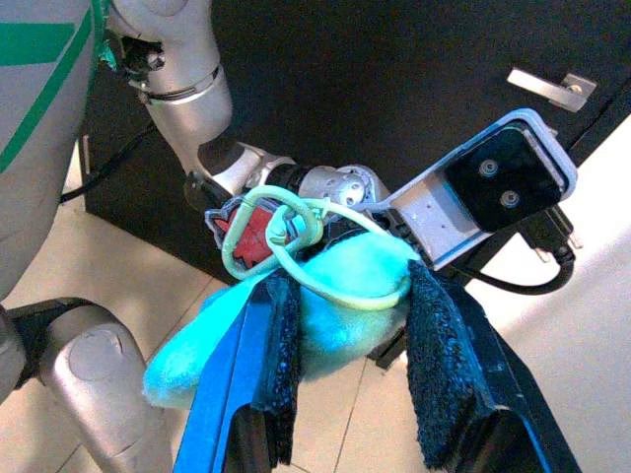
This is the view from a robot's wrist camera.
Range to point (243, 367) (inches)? 2.9in
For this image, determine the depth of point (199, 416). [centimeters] 6.6cm
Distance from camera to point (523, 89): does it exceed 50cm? Yep
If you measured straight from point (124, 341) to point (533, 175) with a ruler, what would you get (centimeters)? 40.9cm
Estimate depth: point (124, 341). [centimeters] 41.6cm
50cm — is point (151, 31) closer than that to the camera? Yep
